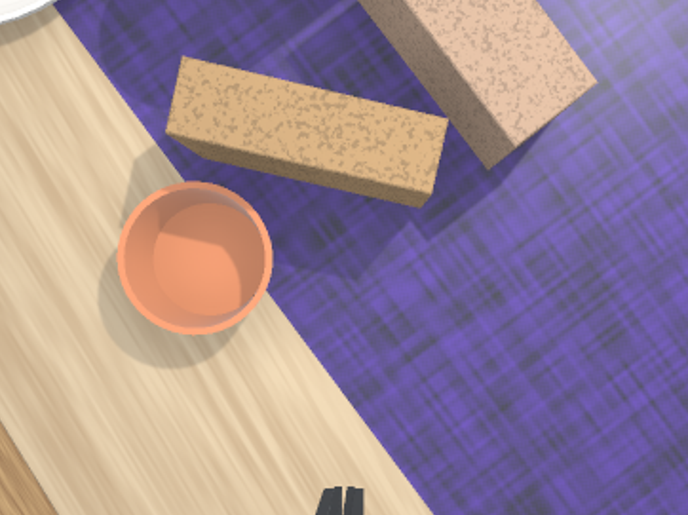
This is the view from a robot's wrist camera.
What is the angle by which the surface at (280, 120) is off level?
approx. 0 degrees
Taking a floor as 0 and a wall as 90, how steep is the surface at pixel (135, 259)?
approx. 81 degrees
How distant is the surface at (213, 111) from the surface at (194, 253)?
approx. 9 cm
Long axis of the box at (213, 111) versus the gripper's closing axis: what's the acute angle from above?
approx. 13 degrees
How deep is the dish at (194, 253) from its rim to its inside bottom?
approx. 3 cm
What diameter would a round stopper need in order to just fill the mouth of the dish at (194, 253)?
approx. 7 cm
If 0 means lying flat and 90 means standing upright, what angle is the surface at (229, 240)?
approx. 0 degrees
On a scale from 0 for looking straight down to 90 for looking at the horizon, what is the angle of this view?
approx. 3 degrees
